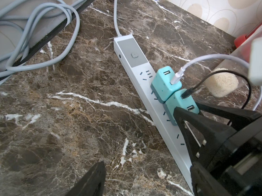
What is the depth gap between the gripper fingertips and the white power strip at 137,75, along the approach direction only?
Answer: 15.6 cm.
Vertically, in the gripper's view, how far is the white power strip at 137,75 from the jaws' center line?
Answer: 3.3 cm up.
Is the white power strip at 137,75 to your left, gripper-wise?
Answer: Yep.
